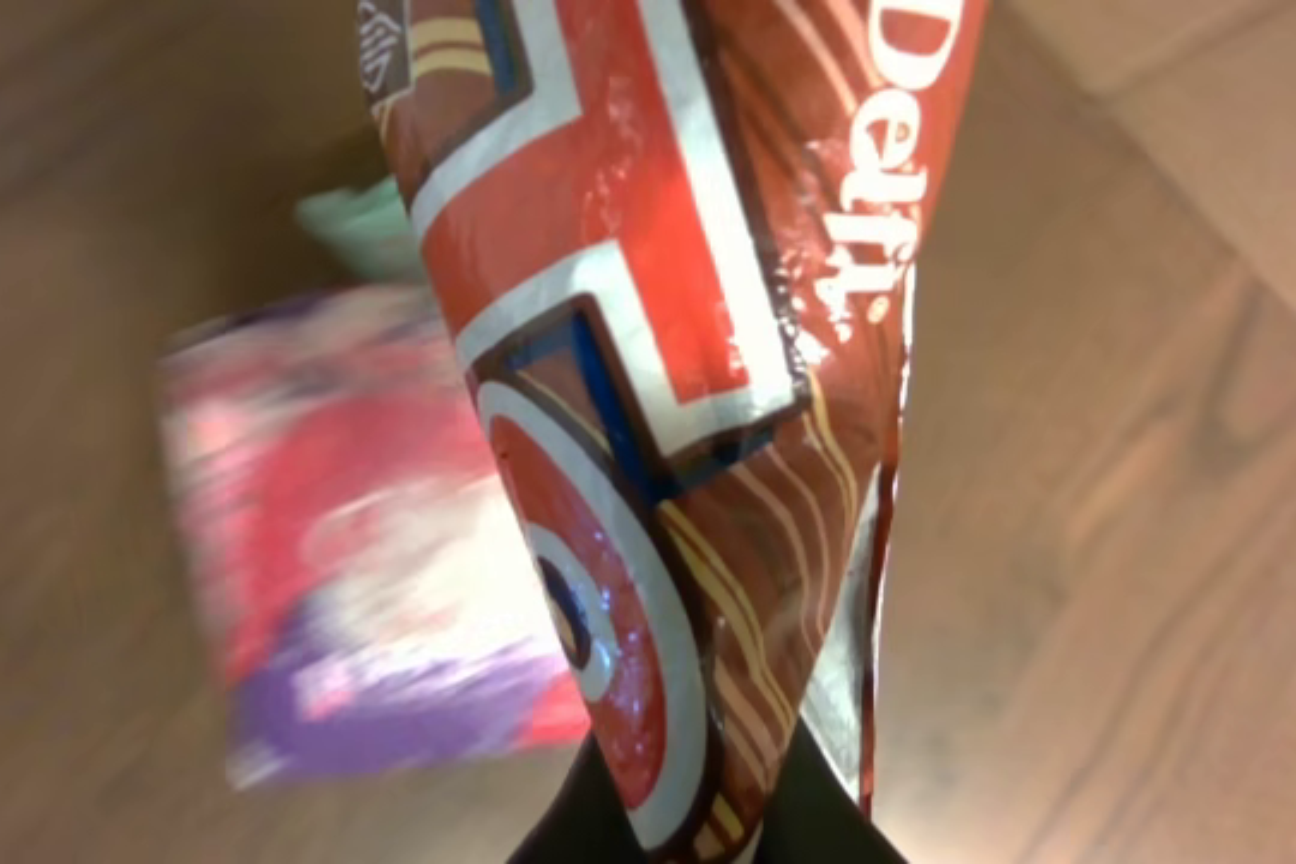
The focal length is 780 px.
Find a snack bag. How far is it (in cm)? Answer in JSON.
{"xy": [380, 627], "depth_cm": 17.9}
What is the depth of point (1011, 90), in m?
0.329
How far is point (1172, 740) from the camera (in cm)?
33.8
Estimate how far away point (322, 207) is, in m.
0.250
